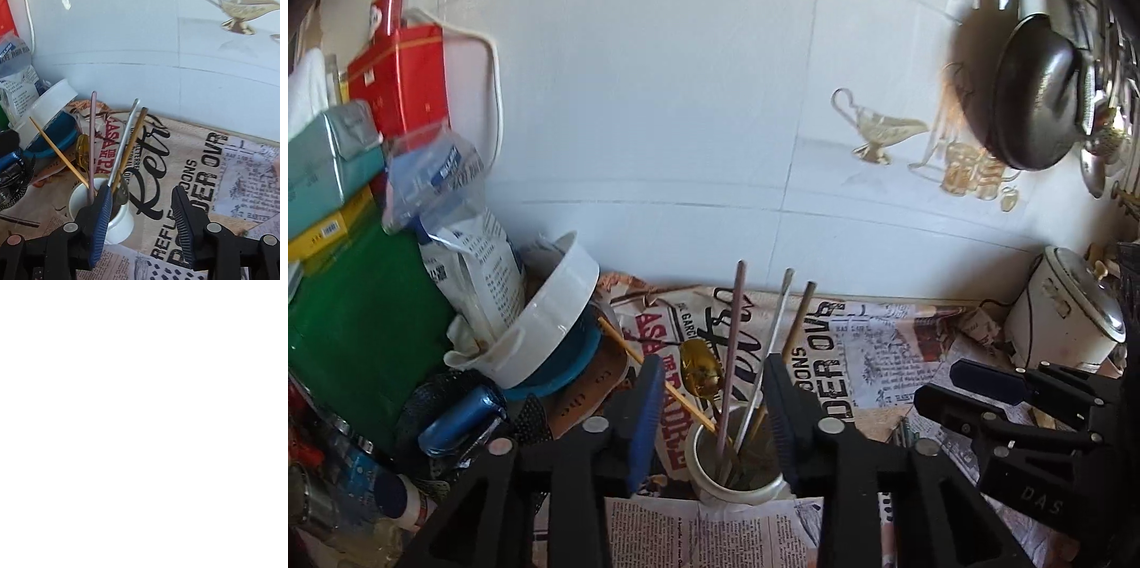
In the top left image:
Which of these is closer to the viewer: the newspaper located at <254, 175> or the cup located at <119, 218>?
cup

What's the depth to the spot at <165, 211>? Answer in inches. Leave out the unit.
12.9

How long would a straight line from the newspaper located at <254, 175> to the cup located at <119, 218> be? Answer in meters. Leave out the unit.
0.289

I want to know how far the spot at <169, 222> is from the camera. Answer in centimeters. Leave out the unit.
30.9

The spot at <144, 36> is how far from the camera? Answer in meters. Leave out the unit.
0.309

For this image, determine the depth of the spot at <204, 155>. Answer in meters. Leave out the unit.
0.400

